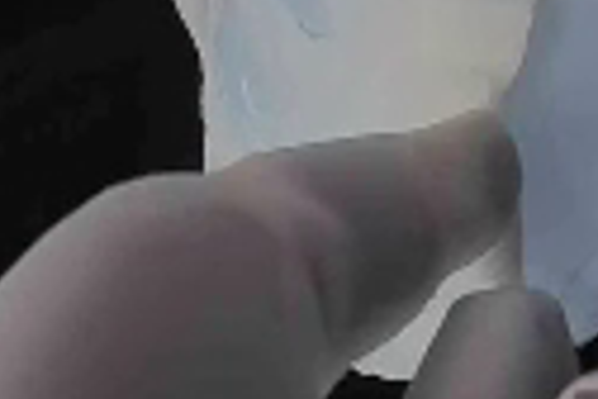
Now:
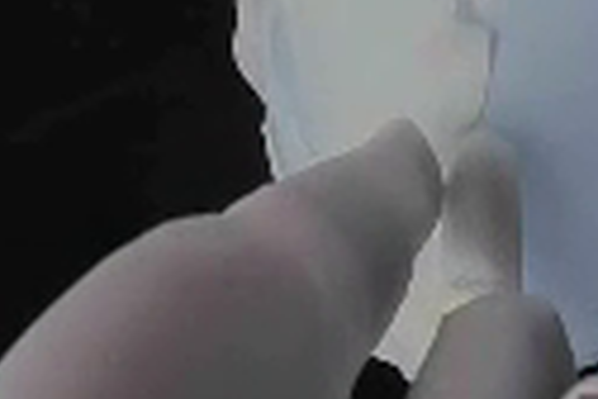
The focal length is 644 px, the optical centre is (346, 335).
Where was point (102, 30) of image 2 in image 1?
[111, 148]
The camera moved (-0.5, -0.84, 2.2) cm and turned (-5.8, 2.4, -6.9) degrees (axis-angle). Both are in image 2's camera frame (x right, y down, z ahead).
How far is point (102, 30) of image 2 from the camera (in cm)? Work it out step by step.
In image 1: (111, 148)
Lens distortion: too large to triangulate
Estimated depth ≈ 82.6 cm
